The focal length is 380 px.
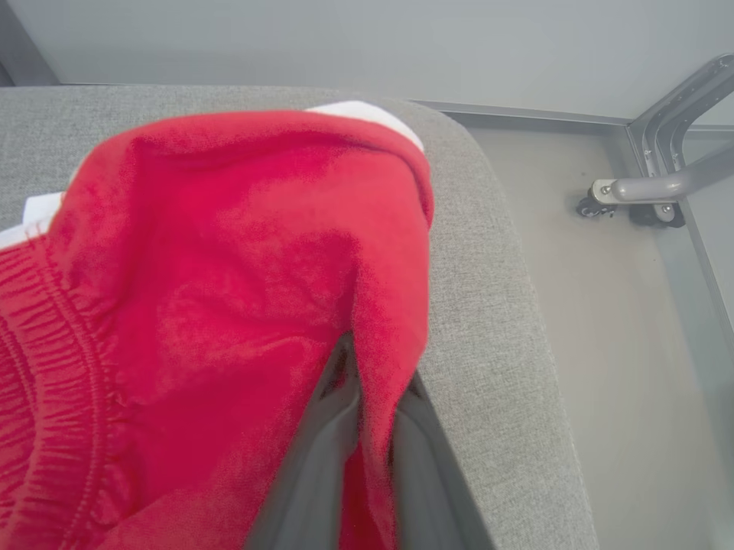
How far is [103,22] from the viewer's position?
40.9 centimetres

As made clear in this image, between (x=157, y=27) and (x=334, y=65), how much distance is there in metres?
0.220

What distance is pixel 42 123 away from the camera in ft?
0.600

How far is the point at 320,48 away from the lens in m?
0.510

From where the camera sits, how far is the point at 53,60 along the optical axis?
441 mm

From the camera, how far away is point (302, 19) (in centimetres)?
46.0

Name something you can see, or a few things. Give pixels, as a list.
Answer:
- garment (217, 291)
- pale floor (623, 344)

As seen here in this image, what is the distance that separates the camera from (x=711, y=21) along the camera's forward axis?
523 mm

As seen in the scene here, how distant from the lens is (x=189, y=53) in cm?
47.5

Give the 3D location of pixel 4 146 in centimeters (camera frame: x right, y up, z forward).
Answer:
(-17.7, 6.3, 17.4)

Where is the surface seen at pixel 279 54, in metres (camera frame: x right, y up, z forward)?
(-0.117, 0.294, 0.497)

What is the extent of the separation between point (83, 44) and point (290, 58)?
245 mm

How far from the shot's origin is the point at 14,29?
0.384m
